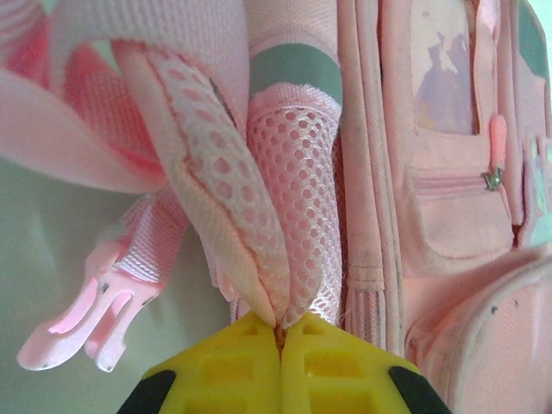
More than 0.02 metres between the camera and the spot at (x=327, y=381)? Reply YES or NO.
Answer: YES
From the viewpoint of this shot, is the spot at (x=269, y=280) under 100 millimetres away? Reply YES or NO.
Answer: YES
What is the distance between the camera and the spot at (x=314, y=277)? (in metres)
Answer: 0.087 metres
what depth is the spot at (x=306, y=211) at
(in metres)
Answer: 0.090 metres
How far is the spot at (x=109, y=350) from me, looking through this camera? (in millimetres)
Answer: 110 millimetres
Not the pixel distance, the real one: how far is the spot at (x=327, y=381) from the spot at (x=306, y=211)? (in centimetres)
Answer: 4.2 centimetres
